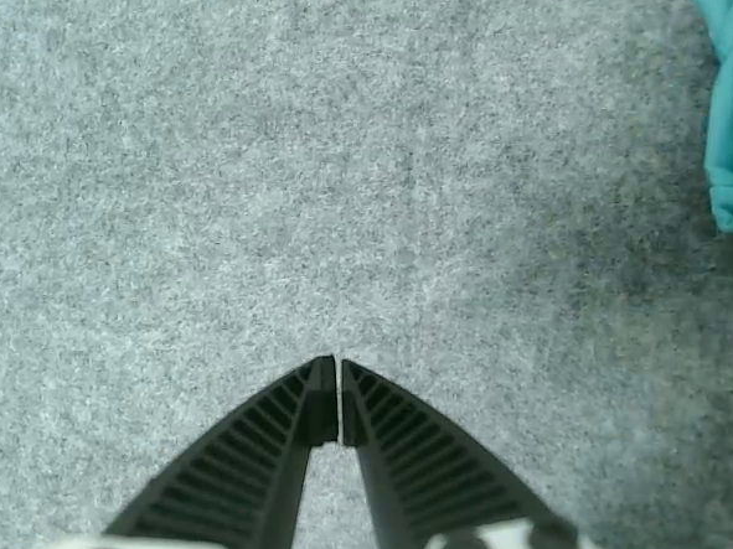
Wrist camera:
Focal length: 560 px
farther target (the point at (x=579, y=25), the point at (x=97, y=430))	point at (x=97, y=430)
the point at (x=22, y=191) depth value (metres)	0.232
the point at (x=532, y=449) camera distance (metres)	0.210
